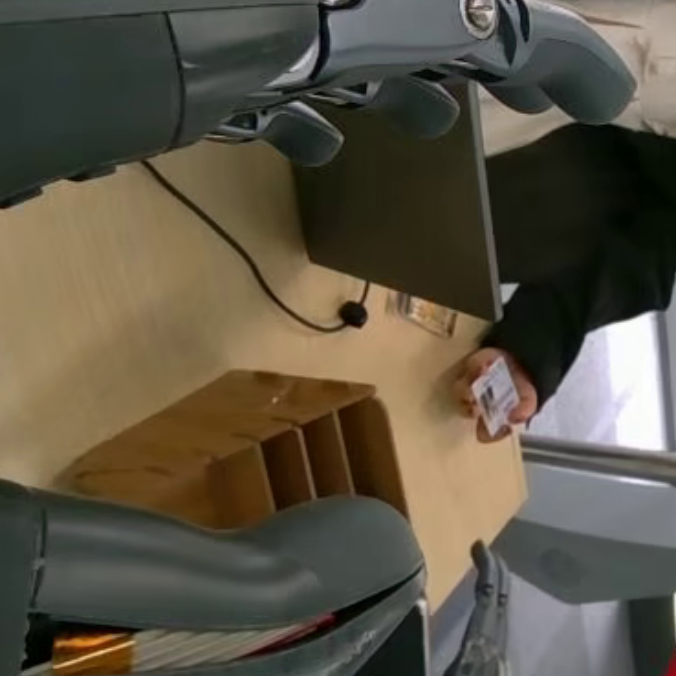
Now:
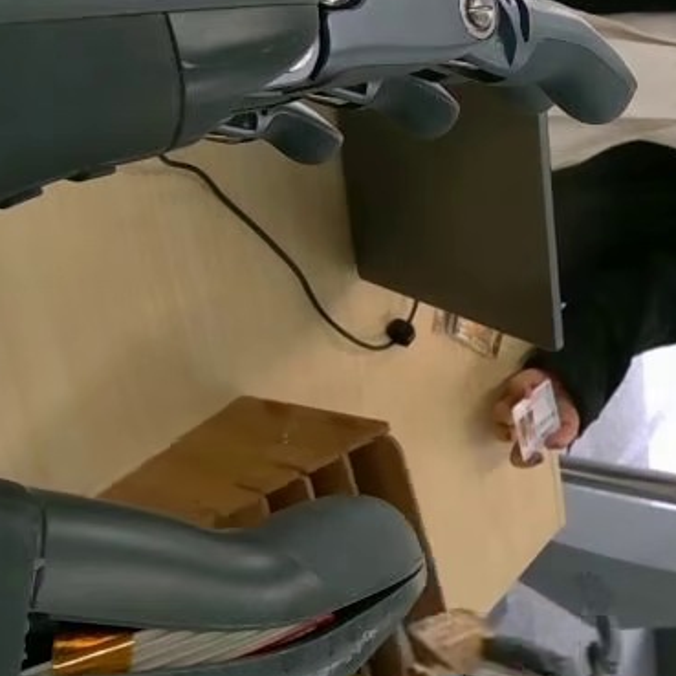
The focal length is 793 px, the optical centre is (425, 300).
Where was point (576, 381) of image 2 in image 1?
[531, 358]
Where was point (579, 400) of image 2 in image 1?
[536, 376]
